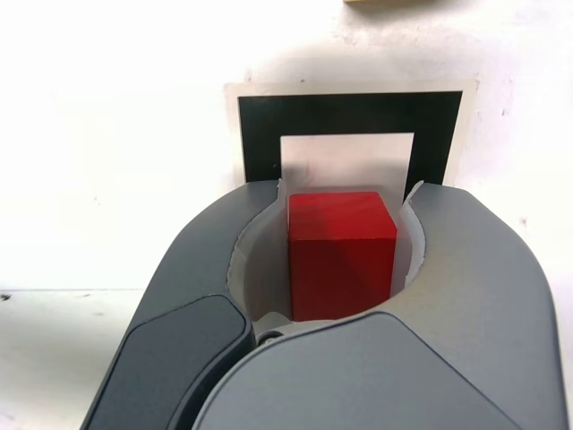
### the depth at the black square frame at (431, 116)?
155 millimeters from the camera.

